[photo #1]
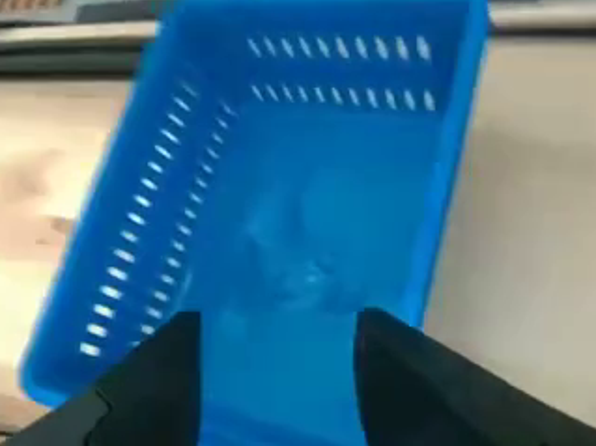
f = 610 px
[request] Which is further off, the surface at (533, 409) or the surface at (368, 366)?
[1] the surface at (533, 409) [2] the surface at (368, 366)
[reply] [2] the surface at (368, 366)
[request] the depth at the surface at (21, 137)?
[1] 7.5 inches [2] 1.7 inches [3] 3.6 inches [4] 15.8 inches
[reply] [4] 15.8 inches
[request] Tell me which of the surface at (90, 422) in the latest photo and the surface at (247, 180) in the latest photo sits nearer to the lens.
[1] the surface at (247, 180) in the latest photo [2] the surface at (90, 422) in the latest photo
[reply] [2] the surface at (90, 422) in the latest photo
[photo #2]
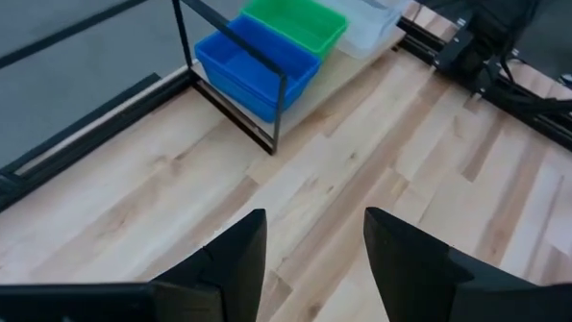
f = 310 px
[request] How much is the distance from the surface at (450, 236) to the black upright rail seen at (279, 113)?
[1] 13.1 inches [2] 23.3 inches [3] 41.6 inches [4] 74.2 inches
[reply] [1] 13.1 inches
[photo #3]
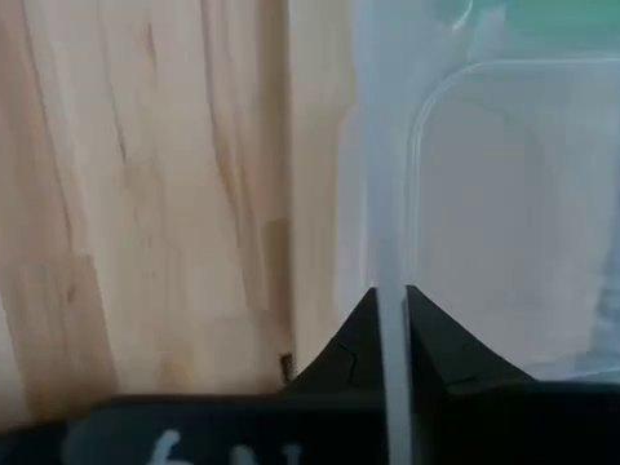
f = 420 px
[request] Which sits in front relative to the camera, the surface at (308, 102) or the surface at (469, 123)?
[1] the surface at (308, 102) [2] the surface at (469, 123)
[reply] [1] the surface at (308, 102)
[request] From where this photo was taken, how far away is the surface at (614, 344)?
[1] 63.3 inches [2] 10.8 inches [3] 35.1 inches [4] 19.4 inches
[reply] [2] 10.8 inches
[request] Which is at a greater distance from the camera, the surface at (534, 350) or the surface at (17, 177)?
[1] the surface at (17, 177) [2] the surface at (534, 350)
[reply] [2] the surface at (534, 350)
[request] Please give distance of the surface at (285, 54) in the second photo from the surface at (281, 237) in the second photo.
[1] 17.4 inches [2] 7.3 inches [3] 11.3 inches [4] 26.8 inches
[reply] [3] 11.3 inches
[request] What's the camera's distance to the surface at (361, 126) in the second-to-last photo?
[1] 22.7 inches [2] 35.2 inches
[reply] [1] 22.7 inches
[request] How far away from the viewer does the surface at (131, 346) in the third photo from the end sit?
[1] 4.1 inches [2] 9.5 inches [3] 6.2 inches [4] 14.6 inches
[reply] [2] 9.5 inches
